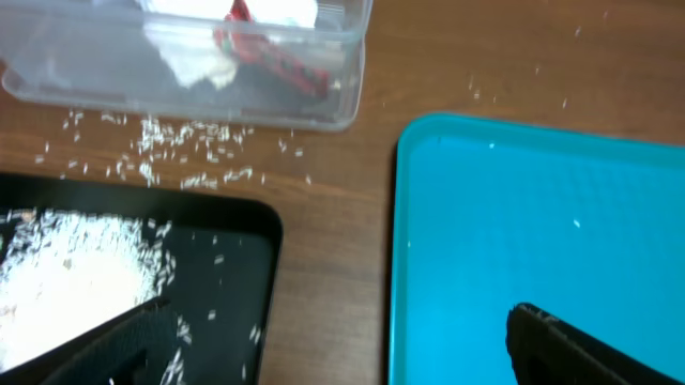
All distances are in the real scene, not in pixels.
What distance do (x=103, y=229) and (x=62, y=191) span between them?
0.120 ft

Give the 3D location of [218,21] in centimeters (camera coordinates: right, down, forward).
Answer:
(-8.4, -11.5, 23.0)

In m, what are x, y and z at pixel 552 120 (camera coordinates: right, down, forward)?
(0.217, -0.077, 0.358)

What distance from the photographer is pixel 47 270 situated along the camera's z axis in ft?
0.787

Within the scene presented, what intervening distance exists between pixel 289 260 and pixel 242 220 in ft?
0.150

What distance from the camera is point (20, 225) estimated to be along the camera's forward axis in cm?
25.3

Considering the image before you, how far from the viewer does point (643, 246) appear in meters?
0.293

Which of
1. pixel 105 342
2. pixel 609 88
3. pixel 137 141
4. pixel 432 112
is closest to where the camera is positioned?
pixel 105 342

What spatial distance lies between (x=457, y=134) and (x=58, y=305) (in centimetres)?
34.0

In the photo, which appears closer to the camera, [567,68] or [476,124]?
[476,124]

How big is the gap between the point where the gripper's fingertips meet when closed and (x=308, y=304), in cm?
16.1

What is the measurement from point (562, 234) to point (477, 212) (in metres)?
0.074

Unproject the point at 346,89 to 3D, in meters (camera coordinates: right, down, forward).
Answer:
(0.002, -0.089, 0.294)

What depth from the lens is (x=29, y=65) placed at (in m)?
0.289

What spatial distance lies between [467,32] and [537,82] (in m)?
0.103

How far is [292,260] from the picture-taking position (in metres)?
0.263

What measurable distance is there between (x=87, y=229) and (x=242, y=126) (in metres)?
0.146

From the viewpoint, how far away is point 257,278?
0.251m

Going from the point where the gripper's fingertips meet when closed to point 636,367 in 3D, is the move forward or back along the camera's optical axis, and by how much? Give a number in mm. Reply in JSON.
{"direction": "back", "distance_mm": 34}

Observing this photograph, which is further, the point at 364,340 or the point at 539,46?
the point at 539,46

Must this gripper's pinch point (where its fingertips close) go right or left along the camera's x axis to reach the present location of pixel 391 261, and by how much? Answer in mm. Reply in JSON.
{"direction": "right", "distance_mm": 37}

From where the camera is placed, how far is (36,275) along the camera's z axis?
0.778 ft

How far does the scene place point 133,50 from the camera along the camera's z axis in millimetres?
259

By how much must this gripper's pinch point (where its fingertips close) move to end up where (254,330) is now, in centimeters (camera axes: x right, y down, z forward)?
(-6.0, 5.9, 13.9)

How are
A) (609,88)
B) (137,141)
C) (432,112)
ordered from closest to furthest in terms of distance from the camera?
(137,141)
(432,112)
(609,88)

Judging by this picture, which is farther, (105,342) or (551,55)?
(551,55)

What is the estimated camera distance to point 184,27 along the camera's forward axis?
0.232 m
